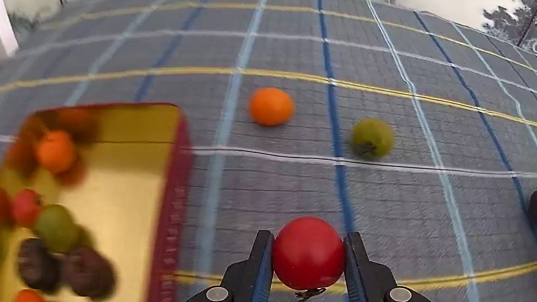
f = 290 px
> Would pulling the green fruit seen at (x=373, y=137) toward the loose orange fruit seen at (x=272, y=105) mean dragging it to the right in the image?
(a) no
(b) yes
a
> A puck slides from the green fruit seen at (x=373, y=137) horizontally toward the right border of the image. Will it go over the image's central vertical line?
(a) yes
(b) no
b
